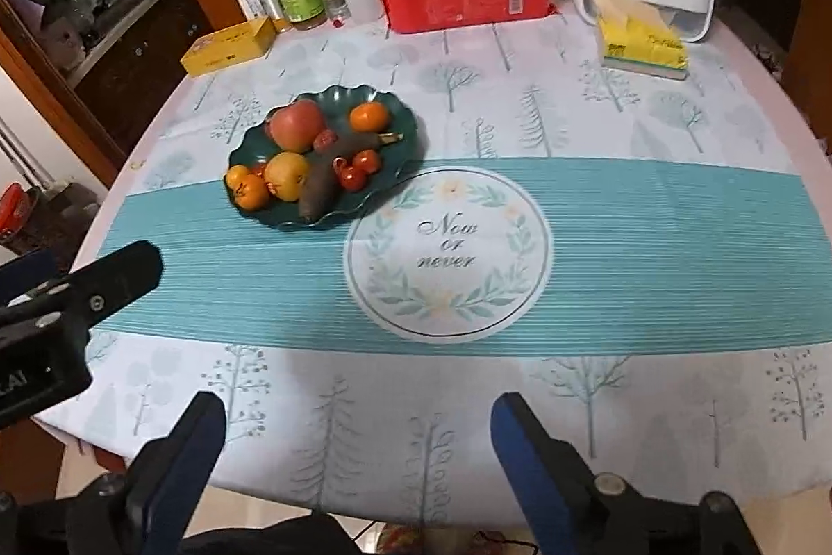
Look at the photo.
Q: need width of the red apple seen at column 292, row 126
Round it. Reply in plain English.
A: The red apple seen at column 292, row 126 is roughly 3 inches across.
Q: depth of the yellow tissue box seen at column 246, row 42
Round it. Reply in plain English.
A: As far as I can tell, the yellow tissue box seen at column 246, row 42 is 27 inches from the camera.
